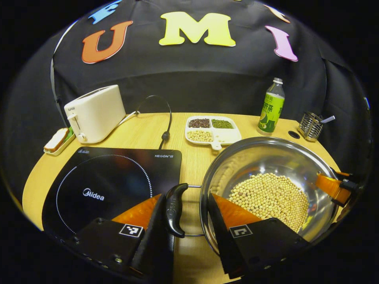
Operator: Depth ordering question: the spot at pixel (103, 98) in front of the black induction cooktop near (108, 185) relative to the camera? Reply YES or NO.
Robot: NO
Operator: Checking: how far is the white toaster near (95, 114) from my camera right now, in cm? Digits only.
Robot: 27.3
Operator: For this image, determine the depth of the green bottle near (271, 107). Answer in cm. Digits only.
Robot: 28.1
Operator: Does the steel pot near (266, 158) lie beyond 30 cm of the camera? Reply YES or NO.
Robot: NO
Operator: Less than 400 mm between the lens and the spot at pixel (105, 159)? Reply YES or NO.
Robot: YES
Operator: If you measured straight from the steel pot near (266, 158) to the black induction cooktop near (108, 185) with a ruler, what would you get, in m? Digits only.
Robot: 0.284
